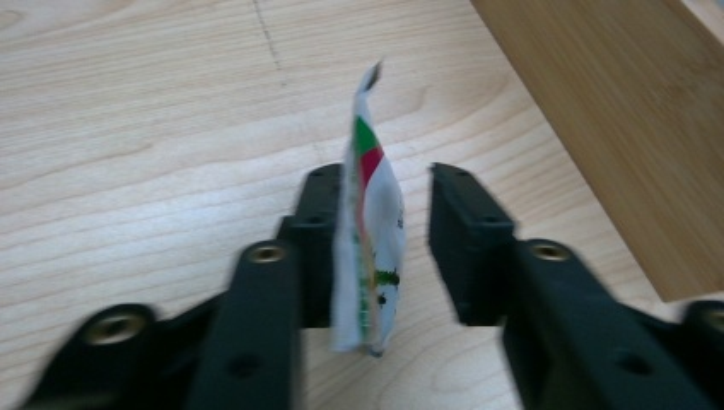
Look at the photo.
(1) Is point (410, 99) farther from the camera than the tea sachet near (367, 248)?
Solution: Yep
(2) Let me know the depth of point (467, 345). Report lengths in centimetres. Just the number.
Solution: 14.1
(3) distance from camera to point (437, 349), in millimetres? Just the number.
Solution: 139
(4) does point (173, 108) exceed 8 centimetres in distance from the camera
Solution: Yep
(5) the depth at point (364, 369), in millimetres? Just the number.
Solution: 134
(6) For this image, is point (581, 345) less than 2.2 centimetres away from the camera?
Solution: Nope
